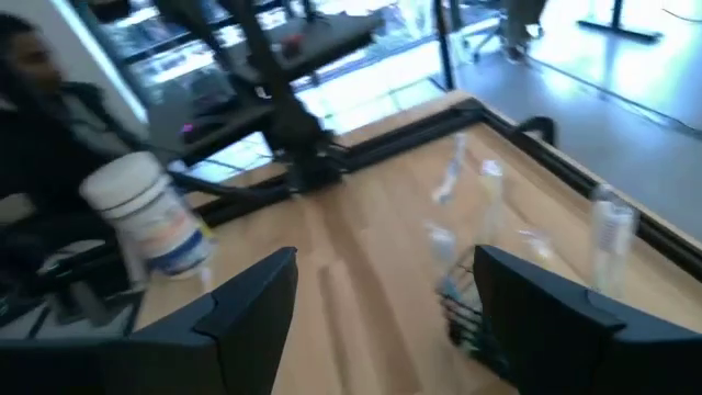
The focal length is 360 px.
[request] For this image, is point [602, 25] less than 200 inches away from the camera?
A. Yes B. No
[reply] A
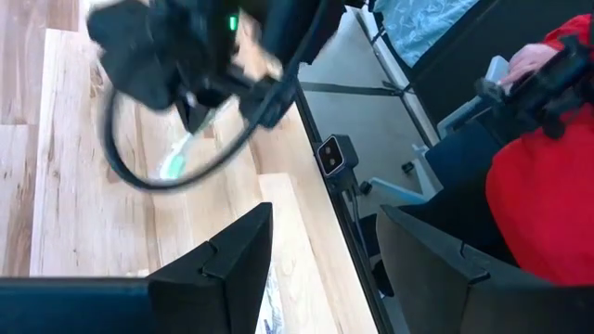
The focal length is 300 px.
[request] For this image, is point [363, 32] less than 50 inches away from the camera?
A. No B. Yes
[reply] A
